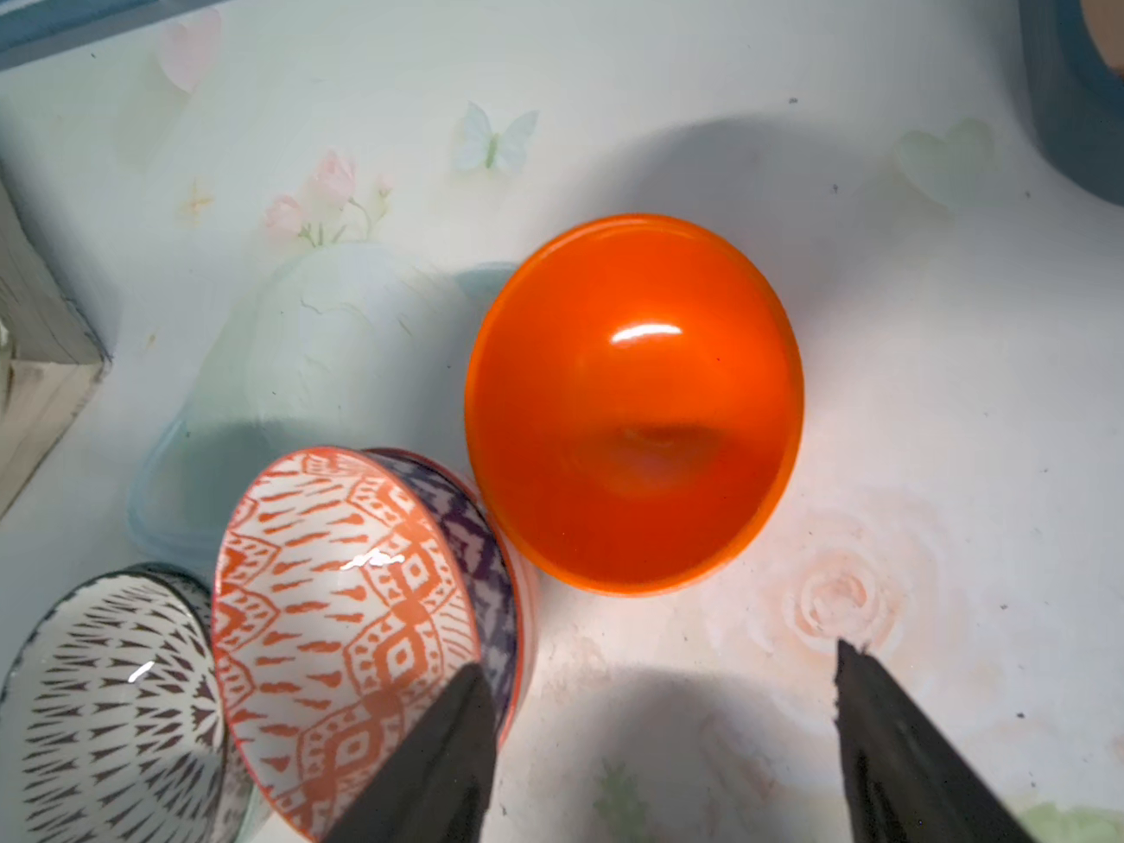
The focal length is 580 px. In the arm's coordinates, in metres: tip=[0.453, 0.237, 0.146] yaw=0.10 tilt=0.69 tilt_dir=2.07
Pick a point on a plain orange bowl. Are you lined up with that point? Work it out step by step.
Plain orange bowl: at (636, 400)
Where the gripper would land if lowered vertically: (761, 553)
Error right in the image ≈ -0.047 m
Error up in the image ≈ 0.053 m
Image right, in the arm's axes = (cos(yaw), sin(yaw)) = (cos(0.10), sin(0.10)) = (0.995, 0.100)
Image up, in the arm's axes = (-sin(yaw), cos(yaw)) = (-0.100, 0.995)
Move = error right * image right + error up * image up = -0.047 * (0.995, 0.100) + 0.053 * (-0.100, 0.995) = (-0.052, 0.048) m
Goal = tip + move = (0.453, 0.237) + (-0.052, 0.048) = (0.401, 0.285) m
Distance to move = sqrt((-0.052)^2 + 0.048^2) = 0.071 m
Lined up (within 0.02 m)? 0.071 >= 0.02, so no
